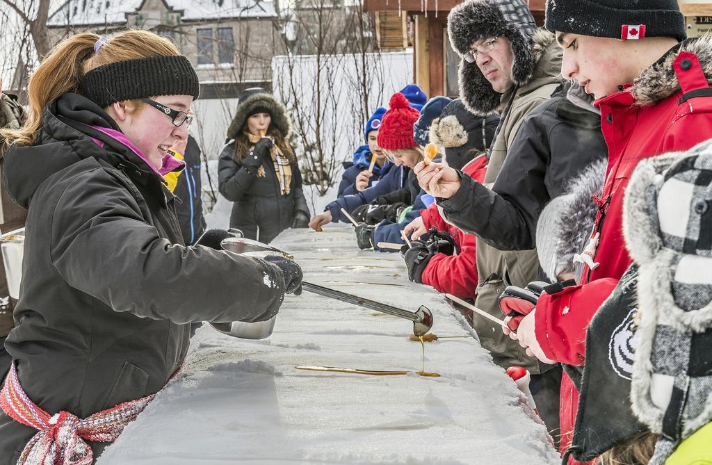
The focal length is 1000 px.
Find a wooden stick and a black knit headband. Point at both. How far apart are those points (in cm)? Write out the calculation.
Wooden stick: at (475, 309), depth ~ 186.3 cm
Black knit headband: at (141, 79), depth ~ 177.6 cm
Offset across the image ~ 73.3 cm
Depth offset = 186.3 - 177.6 = 8.7 cm
Distance = sqrt(offset across the image**2 + depth offset**2) = sqrt(73.3**2 + 8.7**2) = 73.8 cm
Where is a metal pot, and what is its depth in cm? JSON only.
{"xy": [246, 328], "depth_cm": 187.2}
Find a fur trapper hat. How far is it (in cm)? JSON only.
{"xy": [462, 133], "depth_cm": 274.5}
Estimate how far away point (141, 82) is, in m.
1.775
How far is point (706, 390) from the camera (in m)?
1.183
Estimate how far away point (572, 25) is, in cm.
167.5
